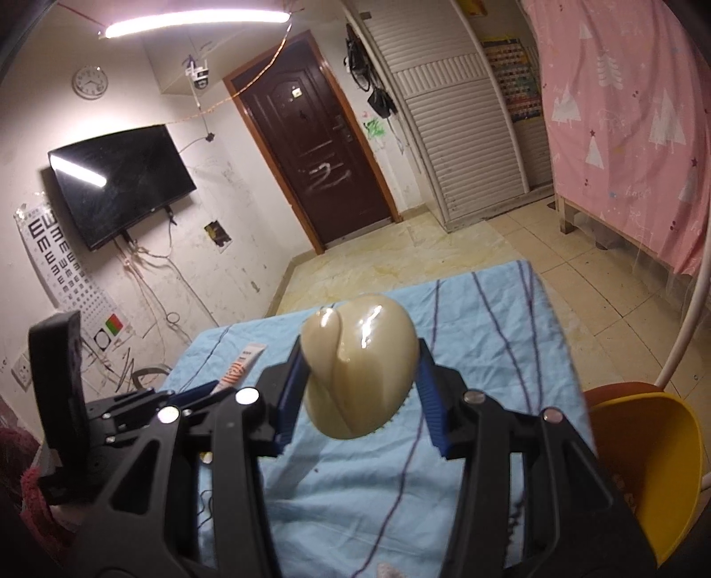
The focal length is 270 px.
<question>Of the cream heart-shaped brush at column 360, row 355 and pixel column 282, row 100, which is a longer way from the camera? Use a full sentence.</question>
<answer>Between the cream heart-shaped brush at column 360, row 355 and pixel column 282, row 100, the greater distance from the camera belongs to pixel column 282, row 100.</answer>
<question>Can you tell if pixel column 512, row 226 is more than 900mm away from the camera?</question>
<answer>yes</answer>
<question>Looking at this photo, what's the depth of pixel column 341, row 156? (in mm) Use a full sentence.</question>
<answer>The camera is separated from pixel column 341, row 156 by 2303mm.</answer>
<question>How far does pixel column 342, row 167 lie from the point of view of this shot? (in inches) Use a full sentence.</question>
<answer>Pixel column 342, row 167 is at a depth of 92.8in.</answer>
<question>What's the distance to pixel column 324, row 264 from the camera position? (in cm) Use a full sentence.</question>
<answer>From the viewpoint of this photo, pixel column 324, row 264 is 248.5cm away.</answer>
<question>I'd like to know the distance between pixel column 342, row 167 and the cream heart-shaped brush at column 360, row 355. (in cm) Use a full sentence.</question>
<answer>The segment joining pixel column 342, row 167 and the cream heart-shaped brush at column 360, row 355 has a length of 250.3cm.</answer>
